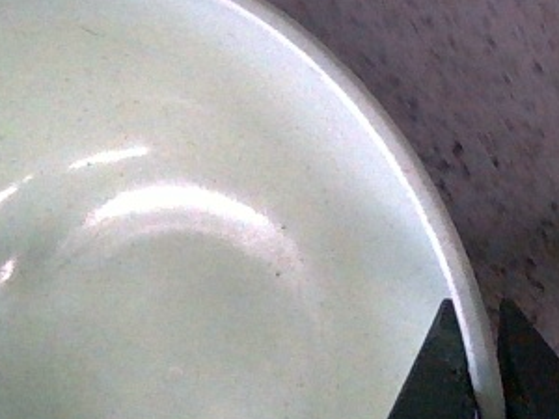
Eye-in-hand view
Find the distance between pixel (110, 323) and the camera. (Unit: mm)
156 millimeters
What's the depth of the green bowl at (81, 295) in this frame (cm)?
15.8 centimeters
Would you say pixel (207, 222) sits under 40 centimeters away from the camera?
Yep
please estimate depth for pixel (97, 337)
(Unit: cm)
15.7 centimeters
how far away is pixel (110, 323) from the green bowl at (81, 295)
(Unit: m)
0.008 meters
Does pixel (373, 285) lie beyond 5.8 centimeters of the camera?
Yep
